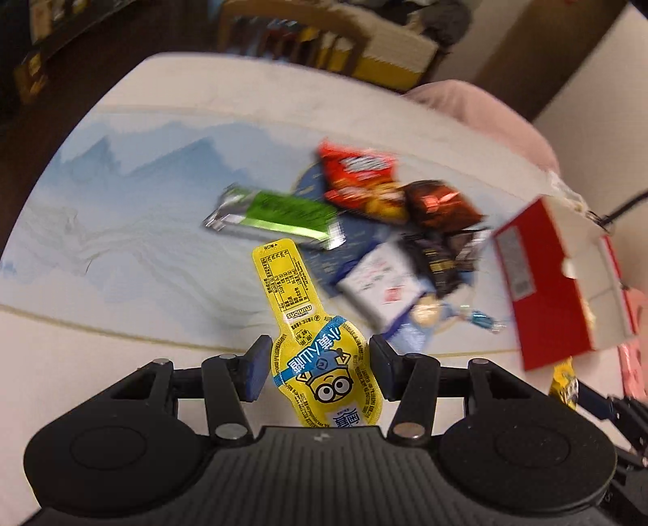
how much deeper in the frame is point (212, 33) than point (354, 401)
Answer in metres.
Approx. 1.71 m.
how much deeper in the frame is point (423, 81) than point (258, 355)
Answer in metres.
Approx. 1.58 m.
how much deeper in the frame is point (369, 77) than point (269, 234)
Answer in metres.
Approx. 1.40 m.
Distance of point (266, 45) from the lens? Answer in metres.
Approx. 1.90 m.
